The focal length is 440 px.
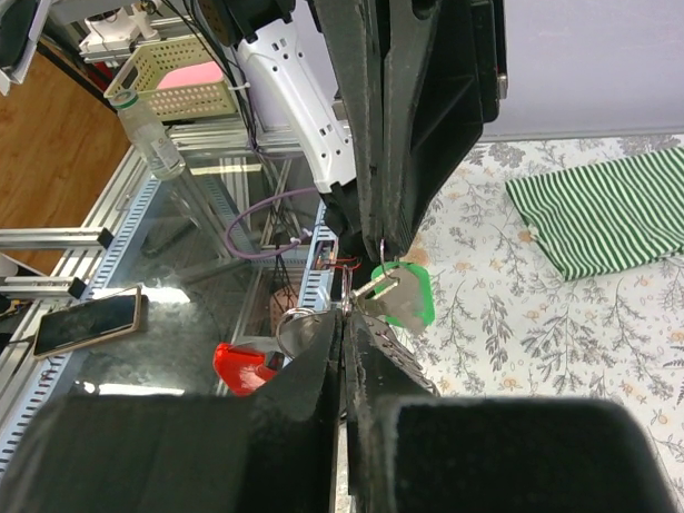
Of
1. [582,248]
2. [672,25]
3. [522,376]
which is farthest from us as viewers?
[672,25]

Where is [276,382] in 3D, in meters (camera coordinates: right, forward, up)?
(-0.013, 0.086, -0.025)

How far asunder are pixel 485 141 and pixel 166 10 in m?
0.995

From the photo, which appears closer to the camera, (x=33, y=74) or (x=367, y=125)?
(x=367, y=125)

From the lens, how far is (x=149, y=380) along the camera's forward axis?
1.962 feet

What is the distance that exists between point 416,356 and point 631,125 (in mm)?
578

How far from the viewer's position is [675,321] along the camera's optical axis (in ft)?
1.691

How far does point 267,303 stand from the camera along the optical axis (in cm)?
64.5

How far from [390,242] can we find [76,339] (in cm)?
66.1

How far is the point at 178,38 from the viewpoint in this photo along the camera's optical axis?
108.9cm

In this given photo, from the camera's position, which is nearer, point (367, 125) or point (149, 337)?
point (367, 125)

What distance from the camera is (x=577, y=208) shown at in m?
0.629

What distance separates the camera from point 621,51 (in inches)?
26.50

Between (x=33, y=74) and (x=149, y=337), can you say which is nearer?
(x=149, y=337)

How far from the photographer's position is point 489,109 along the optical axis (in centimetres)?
18.4

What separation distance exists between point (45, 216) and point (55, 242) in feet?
4.258

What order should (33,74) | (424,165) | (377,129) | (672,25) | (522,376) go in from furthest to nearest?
(33,74)
(672,25)
(522,376)
(424,165)
(377,129)

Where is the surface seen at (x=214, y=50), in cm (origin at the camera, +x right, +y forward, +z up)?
(-21.8, 74.7, 35.1)

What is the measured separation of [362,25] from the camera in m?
0.145

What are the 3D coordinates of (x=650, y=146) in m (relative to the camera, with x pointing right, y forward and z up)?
(0.495, 0.688, 0.177)

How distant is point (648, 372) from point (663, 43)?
0.506 m

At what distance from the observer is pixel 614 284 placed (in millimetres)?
558

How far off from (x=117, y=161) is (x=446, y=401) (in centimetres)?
260.5
